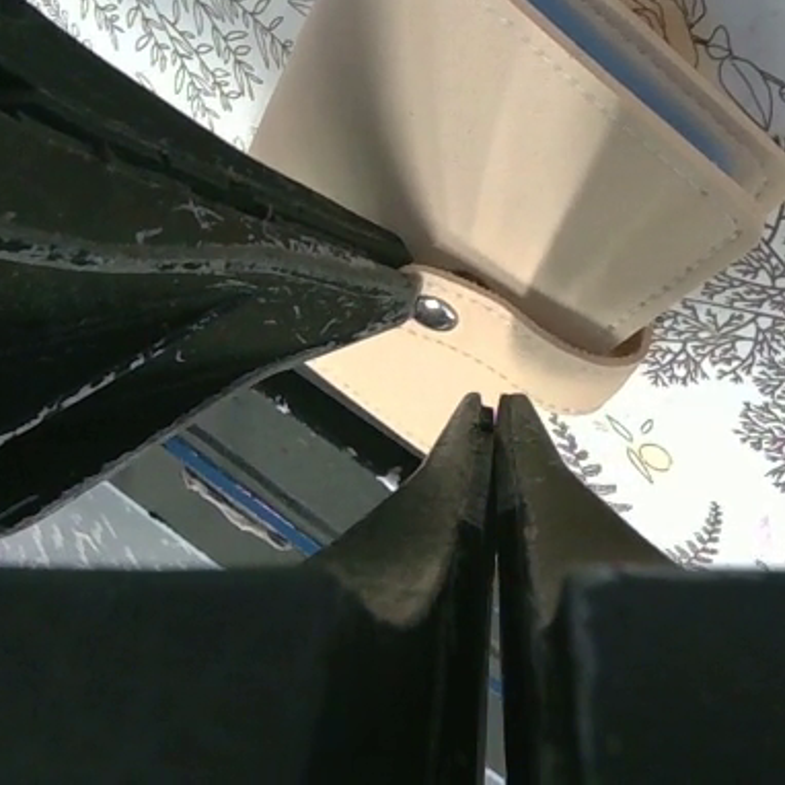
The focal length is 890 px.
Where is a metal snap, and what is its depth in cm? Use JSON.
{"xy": [436, 313], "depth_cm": 16.1}
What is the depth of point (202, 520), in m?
0.315
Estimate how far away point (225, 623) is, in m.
0.032
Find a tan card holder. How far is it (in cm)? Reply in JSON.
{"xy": [490, 111], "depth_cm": 13.4}
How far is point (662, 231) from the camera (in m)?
0.132
